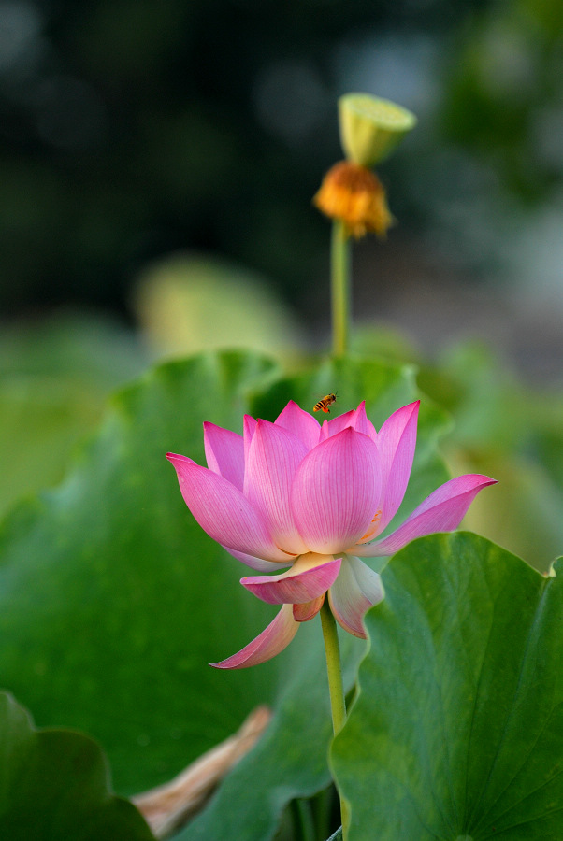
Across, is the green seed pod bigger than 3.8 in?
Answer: Nope.
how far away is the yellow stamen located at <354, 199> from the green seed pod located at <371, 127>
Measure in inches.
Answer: 3.3 in.
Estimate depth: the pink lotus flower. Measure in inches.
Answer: 26.2 in.
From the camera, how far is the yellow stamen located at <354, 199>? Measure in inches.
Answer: 40.9 in.
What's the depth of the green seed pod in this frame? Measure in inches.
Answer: 38.1 in.
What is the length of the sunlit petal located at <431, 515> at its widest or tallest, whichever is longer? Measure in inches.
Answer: 3.4 in.
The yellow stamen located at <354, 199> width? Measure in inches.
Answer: 1.9 in.
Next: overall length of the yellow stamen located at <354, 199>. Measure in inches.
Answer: 2.8 in.
